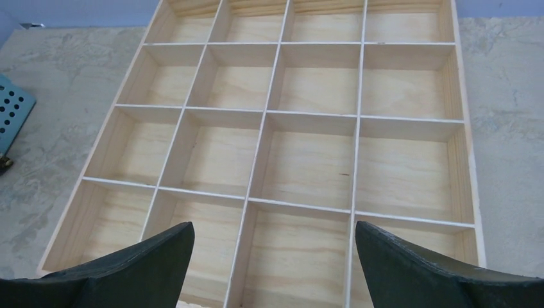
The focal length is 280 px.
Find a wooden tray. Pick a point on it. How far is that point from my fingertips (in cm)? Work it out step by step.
Where the fingertips would meet: at (272, 226), depth: about 14.6 cm
Wooden tray: at (286, 131), depth: about 37.1 cm
Forward = object depth - fingertip depth = 37.1 - 14.6 = 22.5 cm
Right of the fingertips: about 1.5 cm
Down from the fingertips: about -7.1 cm
Total distance = sqrt(forward^2 + right^2 + down^2) = sqrt(22.5^2 + 1.5^2 + (-7.1)^2) = 23.6 cm
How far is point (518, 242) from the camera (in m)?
0.281
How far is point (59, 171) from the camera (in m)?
0.417
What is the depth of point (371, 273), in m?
0.122
